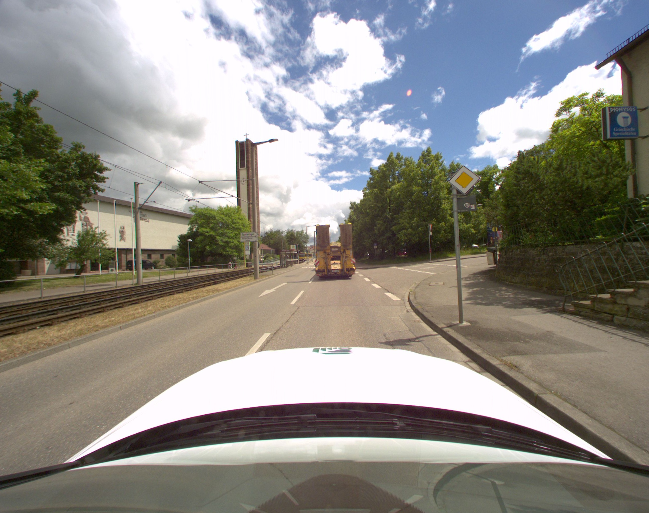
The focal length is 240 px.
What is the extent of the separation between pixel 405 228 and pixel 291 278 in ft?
49.6

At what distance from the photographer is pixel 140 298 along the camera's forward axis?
1002 centimetres

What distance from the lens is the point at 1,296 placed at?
12336mm

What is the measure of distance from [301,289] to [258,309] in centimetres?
405

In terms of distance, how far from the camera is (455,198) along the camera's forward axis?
27.2 m

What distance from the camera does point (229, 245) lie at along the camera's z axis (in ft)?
131

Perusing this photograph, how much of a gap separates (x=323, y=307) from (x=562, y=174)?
24.3 ft

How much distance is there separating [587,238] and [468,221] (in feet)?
88.6

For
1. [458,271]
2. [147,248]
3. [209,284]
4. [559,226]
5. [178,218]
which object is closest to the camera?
[559,226]

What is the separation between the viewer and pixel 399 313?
617 centimetres

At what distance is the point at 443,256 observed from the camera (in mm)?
26673

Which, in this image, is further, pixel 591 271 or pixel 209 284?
pixel 209 284

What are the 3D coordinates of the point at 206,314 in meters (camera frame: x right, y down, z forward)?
(-3.31, 1.59, 6.54)

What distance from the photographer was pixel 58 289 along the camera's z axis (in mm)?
15033

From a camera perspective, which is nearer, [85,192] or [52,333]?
[52,333]

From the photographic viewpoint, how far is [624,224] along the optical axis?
223 inches

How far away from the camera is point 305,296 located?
9.22 metres

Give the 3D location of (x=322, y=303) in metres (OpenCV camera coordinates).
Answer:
(-0.22, 1.54, 7.75)

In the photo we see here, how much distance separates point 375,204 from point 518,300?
91.6ft

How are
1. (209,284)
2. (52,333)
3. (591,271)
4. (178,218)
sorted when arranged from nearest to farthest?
(52,333), (591,271), (209,284), (178,218)

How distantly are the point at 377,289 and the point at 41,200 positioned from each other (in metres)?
18.7

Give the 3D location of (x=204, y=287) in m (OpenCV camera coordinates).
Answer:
(-7.64, 1.95, 14.89)
